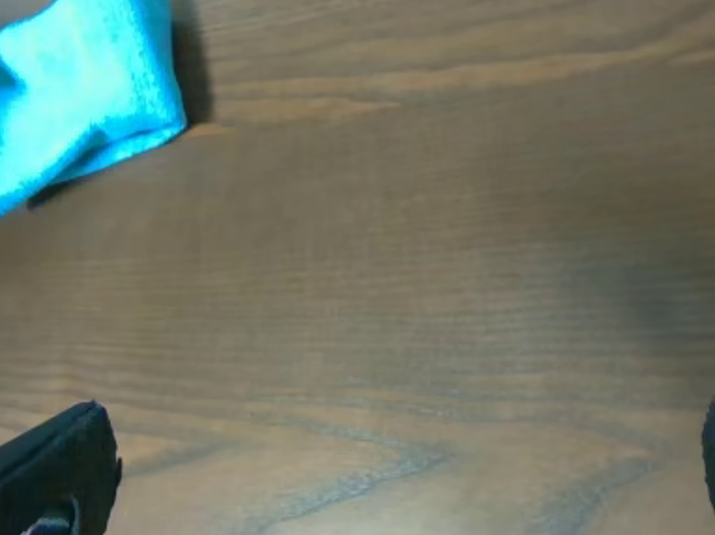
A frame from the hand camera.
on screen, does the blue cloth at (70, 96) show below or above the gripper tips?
above
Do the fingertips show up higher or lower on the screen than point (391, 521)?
higher
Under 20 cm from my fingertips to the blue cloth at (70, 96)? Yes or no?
no
